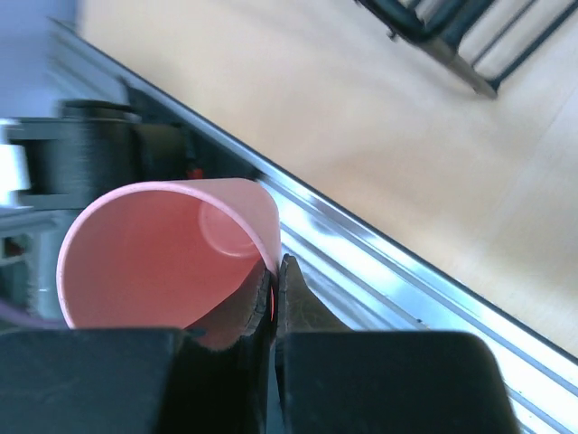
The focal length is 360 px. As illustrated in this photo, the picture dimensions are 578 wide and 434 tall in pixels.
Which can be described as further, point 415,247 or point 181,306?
point 415,247

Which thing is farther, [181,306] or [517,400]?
[517,400]

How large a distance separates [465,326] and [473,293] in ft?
0.087

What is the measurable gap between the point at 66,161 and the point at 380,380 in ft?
0.922

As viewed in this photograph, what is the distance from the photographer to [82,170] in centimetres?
25.4

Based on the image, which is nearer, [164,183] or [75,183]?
[164,183]

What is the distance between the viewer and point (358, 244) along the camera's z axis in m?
0.287

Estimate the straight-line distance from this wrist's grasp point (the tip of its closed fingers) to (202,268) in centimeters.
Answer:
6.3

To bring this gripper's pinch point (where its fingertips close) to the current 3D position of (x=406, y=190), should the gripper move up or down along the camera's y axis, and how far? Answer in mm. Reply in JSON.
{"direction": "up", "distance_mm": 40}

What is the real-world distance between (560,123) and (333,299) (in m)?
0.203

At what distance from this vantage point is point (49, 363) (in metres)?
0.032

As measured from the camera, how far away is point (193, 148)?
35.7cm

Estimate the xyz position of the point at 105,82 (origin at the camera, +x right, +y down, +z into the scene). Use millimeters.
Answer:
(-225, -166, 428)

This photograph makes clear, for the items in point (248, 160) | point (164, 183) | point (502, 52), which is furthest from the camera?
point (248, 160)

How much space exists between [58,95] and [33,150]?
0.314 meters

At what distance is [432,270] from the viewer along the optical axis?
0.260m

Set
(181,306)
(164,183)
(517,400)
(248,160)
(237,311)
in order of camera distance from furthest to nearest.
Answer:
1. (248,160)
2. (517,400)
3. (181,306)
4. (164,183)
5. (237,311)

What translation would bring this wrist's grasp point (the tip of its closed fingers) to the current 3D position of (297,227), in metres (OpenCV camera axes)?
(0.011, -0.012, 0.168)

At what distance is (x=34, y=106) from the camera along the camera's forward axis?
1.658 ft

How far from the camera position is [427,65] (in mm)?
234

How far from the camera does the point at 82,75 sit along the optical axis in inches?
17.82

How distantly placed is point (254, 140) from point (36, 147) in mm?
166

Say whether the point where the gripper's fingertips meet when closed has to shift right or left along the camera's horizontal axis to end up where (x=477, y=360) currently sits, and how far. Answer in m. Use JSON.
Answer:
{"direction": "right", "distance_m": 0.022}

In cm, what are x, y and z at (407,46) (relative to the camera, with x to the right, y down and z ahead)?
(7.8, -11.6, 23.8)

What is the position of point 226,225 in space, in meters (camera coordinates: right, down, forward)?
(-0.038, 0.004, 0.209)

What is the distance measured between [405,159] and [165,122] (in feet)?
0.828

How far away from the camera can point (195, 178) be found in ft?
1.192
